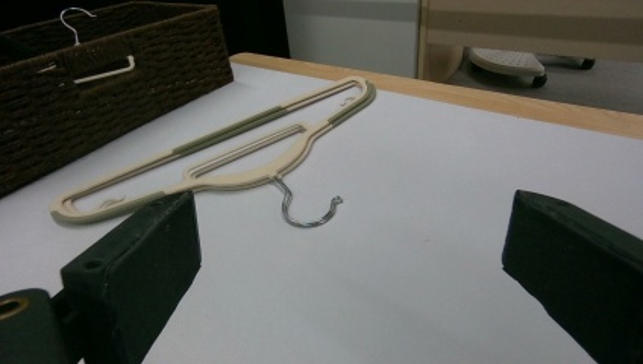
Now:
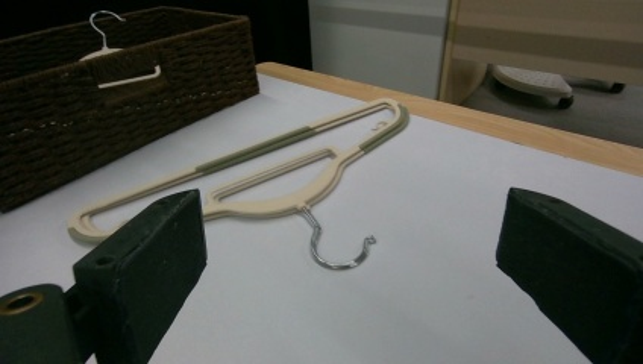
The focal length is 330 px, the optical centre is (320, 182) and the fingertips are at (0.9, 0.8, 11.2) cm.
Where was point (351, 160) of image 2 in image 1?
[320, 132]
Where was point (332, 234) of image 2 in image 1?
[302, 197]
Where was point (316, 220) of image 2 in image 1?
[287, 187]
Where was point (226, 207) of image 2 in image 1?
[202, 181]
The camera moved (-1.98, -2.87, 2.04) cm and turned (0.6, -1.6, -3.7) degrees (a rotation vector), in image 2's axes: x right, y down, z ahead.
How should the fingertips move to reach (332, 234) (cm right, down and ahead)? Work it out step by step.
Same point in image 1: (302, 197)
Lens distortion: small
With the camera's turn undone = (302, 197) rotated by (-0.6, 1.6, 3.7) degrees = (310, 200)
Shift in y = 200 - 234 = -34 px
Pixels from centre = 200 - 182 = 18 px
Depth = (focal length · move down - pixels from centre · move ahead) / shift = (330 · (-2.87) - 18 · 2.04) / (-34) = (-947.1 - 36.72) / (-34) = -983.82 / (-34) = 28.9 cm
Right of the camera = (x - centre x) · depth / focal length = (332 - 320) · 28.9 / 330 = 1.1 cm
Down from the camera = (y - centre y) · depth / focal length = (234 - 182) · 28.9 / 330 = 4.6 cm
From the fingertips = (right, down, depth) - fingertips = (1.1, 4.6, 28.9) - (0.9, 0.8, 11.2) = (0.2, 3.8, 17.7) cm
Between the fingers? no
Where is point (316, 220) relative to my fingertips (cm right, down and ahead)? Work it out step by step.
Same point in image 1: (287, 187)
Lens distortion: small
With the camera's turn undone = (287, 187) rotated by (-0.6, 1.6, 3.7) degrees = (296, 189)
Shift in y = 189 - 220 = -31 px
Pixels from centre = 189 - 182 = 7 px
Depth = (focal length · move down - pixels from centre · move ahead) / shift = (330 · (-2.87) - 7 · 2.04) / (-31) = (-947.1 - 14.28) / (-31) = -961.38 / (-31) = 31.0 cm
Right of the camera = (x - centre x) · depth / focal length = (316 - 320) · 31.0 / 330 = -0.4 cm
Down from the camera = (y - centre y) · depth / focal length = (220 - 182) · 31.0 / 330 = 3.6 cm
From the fingertips = (right, down, depth) - fingertips = (-0.4, 3.6, 31.0) - (0.9, 0.8, 11.2) = (-1.3, 2.8, 19.8) cm
Between the fingers? no
